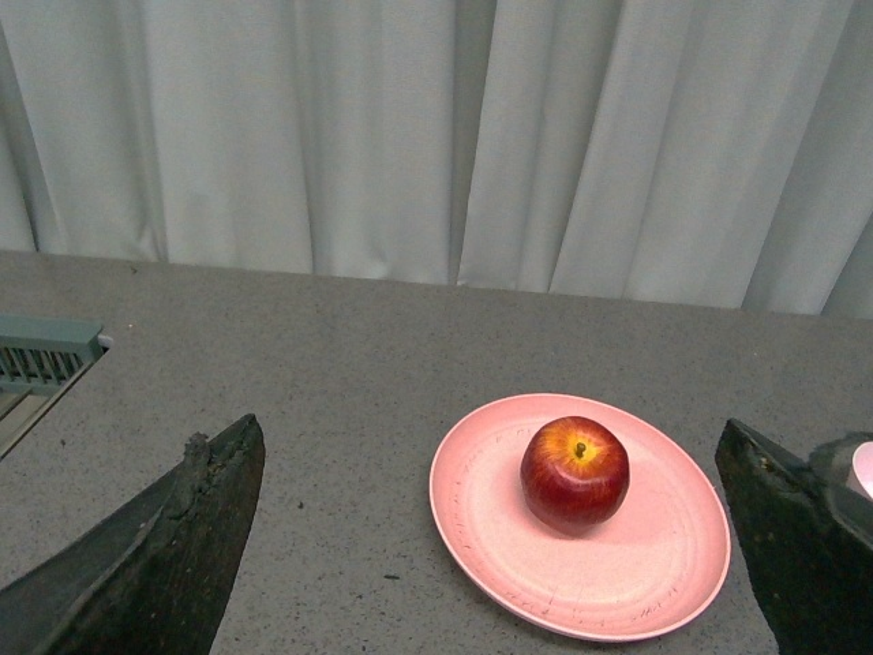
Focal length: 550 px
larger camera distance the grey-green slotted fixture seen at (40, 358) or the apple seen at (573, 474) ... grey-green slotted fixture
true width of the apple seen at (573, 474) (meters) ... 0.076
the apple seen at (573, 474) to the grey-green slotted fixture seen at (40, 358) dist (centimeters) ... 60.3
